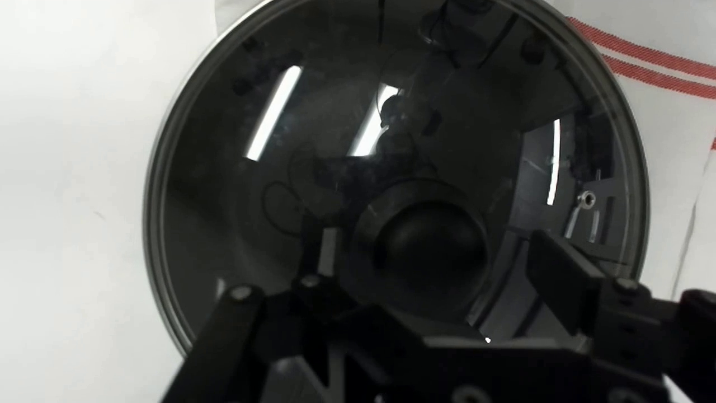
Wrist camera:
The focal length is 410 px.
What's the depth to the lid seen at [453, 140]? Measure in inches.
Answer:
Around 11.6 inches.
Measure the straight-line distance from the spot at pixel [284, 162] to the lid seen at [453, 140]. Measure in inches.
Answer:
Around 4.8 inches.
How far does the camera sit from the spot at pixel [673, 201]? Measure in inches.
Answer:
Around 13.0 inches.
